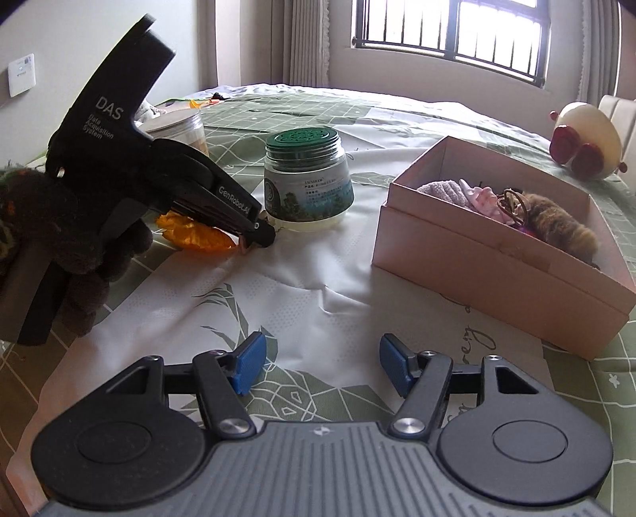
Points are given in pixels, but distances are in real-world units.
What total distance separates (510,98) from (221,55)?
1.863 m

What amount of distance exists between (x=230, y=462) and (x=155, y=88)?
1.749m

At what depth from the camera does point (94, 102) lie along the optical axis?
8.8 cm

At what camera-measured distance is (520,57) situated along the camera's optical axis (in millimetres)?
1255

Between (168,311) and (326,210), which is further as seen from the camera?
(326,210)

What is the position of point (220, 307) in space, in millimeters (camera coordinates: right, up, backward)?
(-68, -25, -188)

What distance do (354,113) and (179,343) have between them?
0.690 meters

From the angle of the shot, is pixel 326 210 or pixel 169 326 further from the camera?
pixel 326 210

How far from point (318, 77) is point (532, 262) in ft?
7.192

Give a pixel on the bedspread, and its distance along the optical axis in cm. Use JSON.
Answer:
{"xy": [318, 278], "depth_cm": 21.2}

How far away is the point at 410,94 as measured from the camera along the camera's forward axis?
173.3 cm

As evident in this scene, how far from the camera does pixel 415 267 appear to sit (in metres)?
0.201

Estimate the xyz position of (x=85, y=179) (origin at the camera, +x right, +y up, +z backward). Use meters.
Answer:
(-0.114, 0.043, -0.103)

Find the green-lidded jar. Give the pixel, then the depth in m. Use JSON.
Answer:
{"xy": [304, 181], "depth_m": 0.234}

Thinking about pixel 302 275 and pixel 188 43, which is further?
pixel 188 43

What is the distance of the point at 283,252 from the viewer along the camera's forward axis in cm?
23.7

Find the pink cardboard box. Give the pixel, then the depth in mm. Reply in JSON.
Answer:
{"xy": [477, 278], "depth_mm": 177}

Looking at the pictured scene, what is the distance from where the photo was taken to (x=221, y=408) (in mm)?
62

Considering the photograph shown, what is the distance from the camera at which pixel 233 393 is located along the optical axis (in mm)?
69

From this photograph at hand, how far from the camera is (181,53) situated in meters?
1.200
